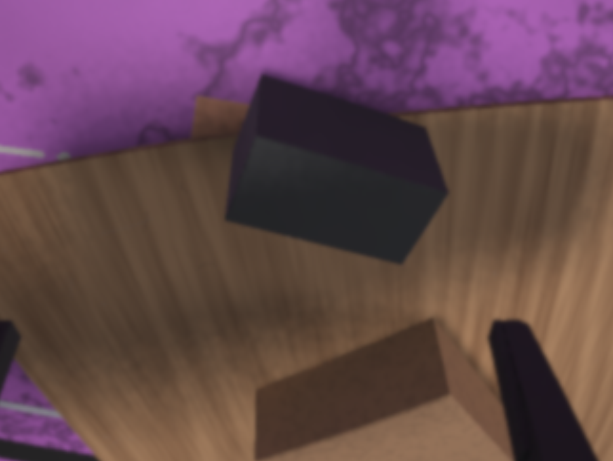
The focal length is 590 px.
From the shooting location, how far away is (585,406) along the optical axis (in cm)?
26.2

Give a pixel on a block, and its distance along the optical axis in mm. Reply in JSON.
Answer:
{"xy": [334, 172], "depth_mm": 127}

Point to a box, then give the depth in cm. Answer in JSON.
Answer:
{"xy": [389, 431], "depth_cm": 19.5}

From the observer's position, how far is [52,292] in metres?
0.193

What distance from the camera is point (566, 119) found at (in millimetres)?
152

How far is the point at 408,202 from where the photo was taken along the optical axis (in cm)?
13.3

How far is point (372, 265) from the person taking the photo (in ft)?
0.618

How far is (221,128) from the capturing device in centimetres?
15.5

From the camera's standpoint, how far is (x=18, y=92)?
0.473 feet

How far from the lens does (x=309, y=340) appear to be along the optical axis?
21.3 cm
